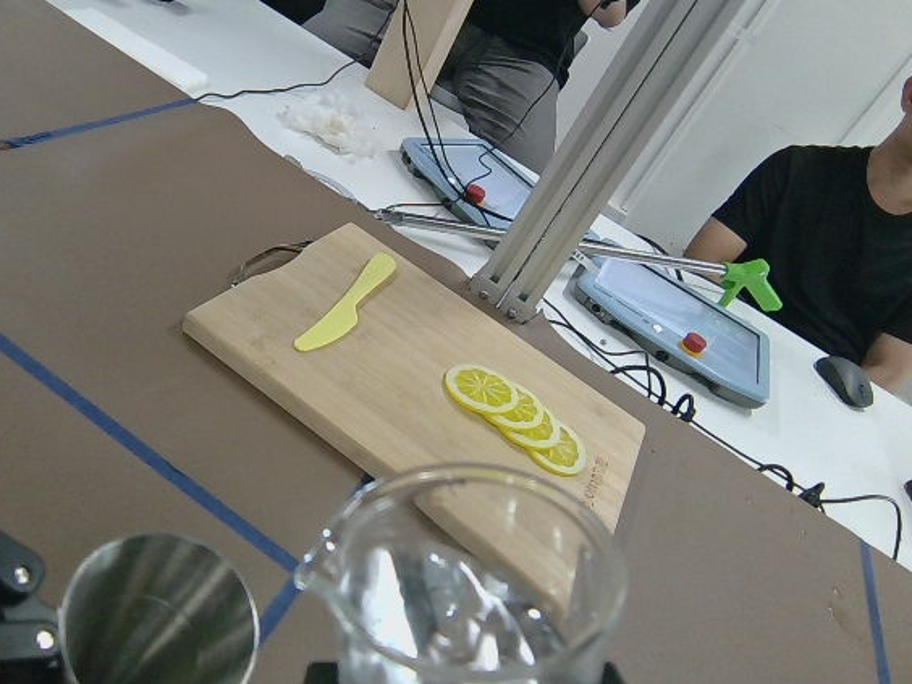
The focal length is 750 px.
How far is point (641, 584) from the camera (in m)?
0.530
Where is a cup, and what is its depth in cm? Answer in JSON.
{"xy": [156, 612], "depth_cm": 20.7}
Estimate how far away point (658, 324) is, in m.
1.052
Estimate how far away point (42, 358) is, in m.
0.463
